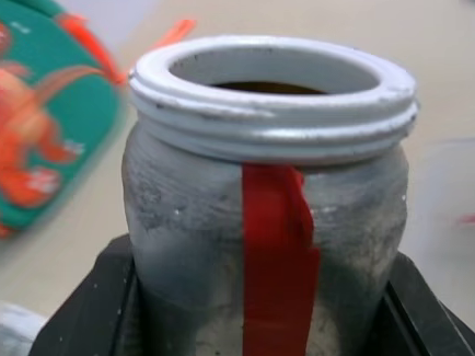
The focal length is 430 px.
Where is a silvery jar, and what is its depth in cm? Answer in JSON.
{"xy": [268, 266], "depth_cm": 5.7}
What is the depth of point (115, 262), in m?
0.074
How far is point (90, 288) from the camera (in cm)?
6.9
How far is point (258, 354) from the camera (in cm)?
6.4
